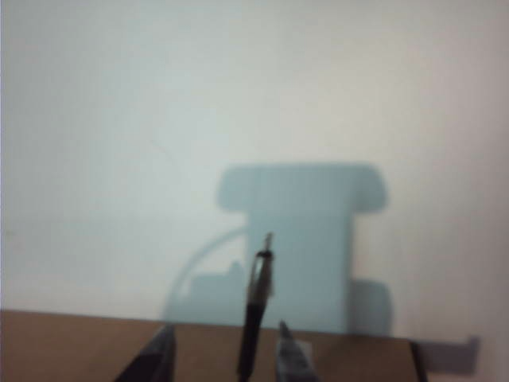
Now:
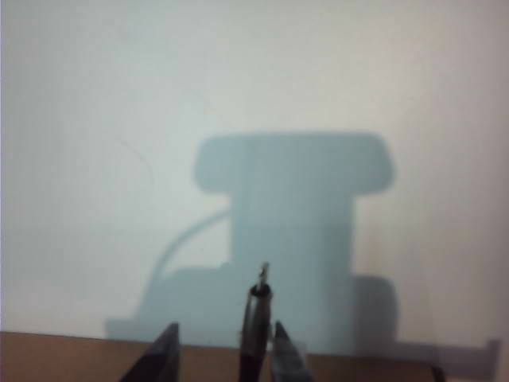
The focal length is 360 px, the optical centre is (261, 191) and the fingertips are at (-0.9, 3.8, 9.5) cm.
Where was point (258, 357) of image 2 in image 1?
[260, 305]
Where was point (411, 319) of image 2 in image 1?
[402, 313]
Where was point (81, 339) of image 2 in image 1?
[110, 319]
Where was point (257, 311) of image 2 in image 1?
[262, 268]
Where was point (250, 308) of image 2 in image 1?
[256, 267]
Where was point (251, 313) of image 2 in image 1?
[257, 270]
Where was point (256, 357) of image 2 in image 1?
[259, 305]
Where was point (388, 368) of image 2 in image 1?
[374, 346]
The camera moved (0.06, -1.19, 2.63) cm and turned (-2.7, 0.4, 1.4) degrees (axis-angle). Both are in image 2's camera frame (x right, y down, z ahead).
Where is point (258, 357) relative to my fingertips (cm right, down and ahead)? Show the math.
Same point in image 1: (260, 305)
Lens distortion: small
Corrected for the turn = (260, 305) rotated by (2.7, -0.4, -1.4) degrees = (260, 287)
Parallax in y = 287 - 357 = -70 px
Pixels from centre = 287 - 191 = 96 px
Depth = (focal length * move down - pixels from centre * move ahead) / parallax = (360 * (-1.19) - 96 * 2.63) / (-70) = (-428.4 - 252.48) / (-70) = -680.88 / (-70) = 9.7 cm
Right of the camera = (x - centre x) * depth / focal length = (258 - 261) * 9.7 / 360 = -0.1 cm
Down from the camera = (y - centre y) * depth / focal length = (357 - 191) * 9.7 / 360 = 4.5 cm
From the fingertips = (right, down, depth) - fingertips = (-0.1, 4.5, 9.7) - (-0.9, 3.8, 9.5) = (0.8, 0.7, 0.2) cm
Between the fingers? yes
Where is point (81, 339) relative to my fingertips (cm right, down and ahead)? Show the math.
Same point in image 1: (110, 319)
Lens distortion: small
Corrected for the turn = (110, 319) rotated by (2.7, -0.4, -1.4) degrees = (112, 304)
Parallax in y = 304 - 339 = -35 px
Pixels from centre = 304 - 191 = 113 px
Depth = (focal length * move down - pixels from centre * move ahead) / parallax = (360 * (-1.19) - 113 * 2.63) / (-35) = (-428.4 - 297.19) / (-35) = -725.59 / (-35) = 20.7 cm
Right of the camera = (x - centre x) * depth / focal length = (81 - 261) * 20.7 / 360 = -10.3 cm
Down from the camera = (y - centre y) * depth / focal length = (339 - 191) * 20.7 / 360 = 8.5 cm
From the fingertips = (right, down, depth) - fingertips = (-10.3, 8.5, 20.7) - (-0.9, 3.8, 9.5) = (-9.4, 4.7, 11.2) cm
Between the fingers? no
